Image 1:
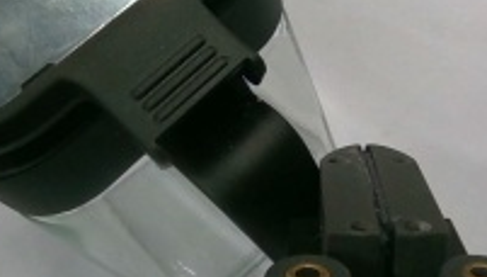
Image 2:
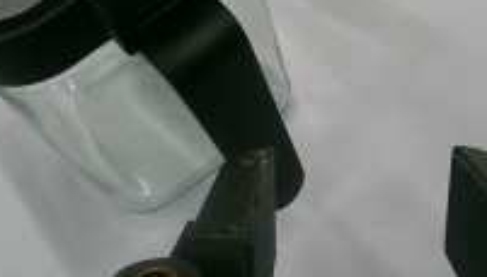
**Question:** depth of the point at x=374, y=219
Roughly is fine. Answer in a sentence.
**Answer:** I'd estimate 0.15 m.

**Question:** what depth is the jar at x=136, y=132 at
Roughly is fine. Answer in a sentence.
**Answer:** I'd say 0.15 m.

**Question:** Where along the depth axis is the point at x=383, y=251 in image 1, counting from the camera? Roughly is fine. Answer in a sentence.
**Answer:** It's roughly 0.07 m from the lens.

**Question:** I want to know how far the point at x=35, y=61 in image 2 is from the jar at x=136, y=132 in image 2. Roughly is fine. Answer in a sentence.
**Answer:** It comes to 0.04 m.

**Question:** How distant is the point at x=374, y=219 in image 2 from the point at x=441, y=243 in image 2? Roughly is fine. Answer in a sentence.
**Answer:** My estimate is 0.02 m.

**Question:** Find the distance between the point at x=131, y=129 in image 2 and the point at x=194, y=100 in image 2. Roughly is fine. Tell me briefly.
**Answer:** roughly 0.04 m

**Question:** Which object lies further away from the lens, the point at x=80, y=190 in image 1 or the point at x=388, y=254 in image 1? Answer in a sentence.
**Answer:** The more distant is the point at x=80, y=190 in image 1.

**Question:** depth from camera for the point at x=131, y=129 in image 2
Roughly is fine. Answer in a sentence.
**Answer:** That's 0.15 m.

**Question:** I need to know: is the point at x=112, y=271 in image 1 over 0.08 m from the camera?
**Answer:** yes

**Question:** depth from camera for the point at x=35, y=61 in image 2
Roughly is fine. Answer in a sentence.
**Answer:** It's roughly 0.11 m from the lens.

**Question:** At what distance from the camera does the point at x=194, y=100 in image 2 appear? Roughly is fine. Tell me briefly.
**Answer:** Looks like 0.11 m.

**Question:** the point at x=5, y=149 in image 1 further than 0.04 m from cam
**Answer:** yes

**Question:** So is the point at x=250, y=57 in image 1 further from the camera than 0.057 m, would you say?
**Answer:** yes

